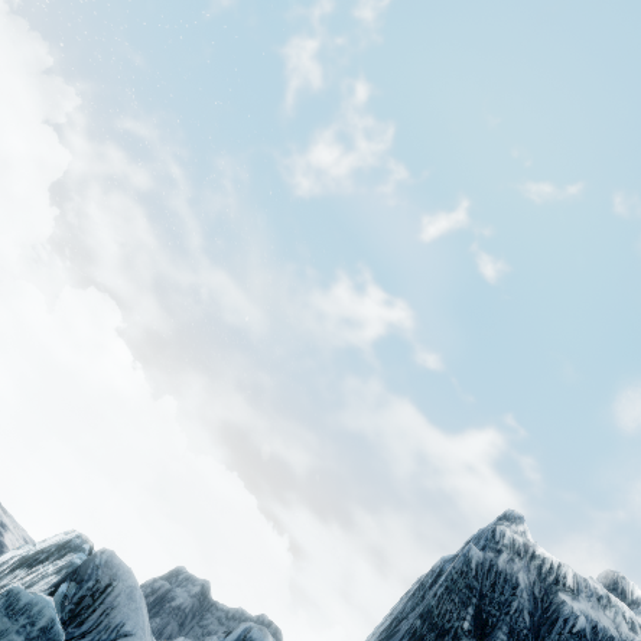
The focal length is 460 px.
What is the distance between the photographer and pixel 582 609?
20.5m

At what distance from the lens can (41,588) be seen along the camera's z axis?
256 inches

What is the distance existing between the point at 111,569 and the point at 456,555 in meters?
20.4

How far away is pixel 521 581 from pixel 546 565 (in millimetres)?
1928

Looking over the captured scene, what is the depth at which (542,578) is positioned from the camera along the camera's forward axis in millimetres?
22004

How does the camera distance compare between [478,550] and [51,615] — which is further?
[478,550]

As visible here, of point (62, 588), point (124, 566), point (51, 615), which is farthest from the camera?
point (124, 566)

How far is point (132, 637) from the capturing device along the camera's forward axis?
20.3ft

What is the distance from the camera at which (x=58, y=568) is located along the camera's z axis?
22.3 ft

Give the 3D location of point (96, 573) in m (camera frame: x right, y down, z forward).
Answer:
(-3.09, 3.40, 6.91)

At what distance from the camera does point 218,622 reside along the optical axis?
37885 millimetres

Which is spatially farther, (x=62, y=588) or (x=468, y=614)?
(x=468, y=614)

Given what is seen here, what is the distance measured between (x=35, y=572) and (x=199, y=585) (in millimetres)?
37230

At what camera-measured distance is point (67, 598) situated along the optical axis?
21.1ft

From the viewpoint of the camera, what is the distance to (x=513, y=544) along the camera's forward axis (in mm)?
23463

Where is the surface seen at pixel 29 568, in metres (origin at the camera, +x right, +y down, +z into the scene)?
(-4.08, 3.38, 7.04)

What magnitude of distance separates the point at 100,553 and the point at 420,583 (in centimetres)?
1945

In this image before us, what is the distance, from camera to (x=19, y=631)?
5344mm

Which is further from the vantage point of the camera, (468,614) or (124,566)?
(468,614)

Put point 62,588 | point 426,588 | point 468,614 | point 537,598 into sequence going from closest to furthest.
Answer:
point 62,588
point 468,614
point 537,598
point 426,588

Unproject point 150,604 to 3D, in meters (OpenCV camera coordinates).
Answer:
(-12.46, 20.41, 37.20)

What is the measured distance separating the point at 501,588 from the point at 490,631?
2027 millimetres

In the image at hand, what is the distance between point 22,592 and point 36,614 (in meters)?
0.29
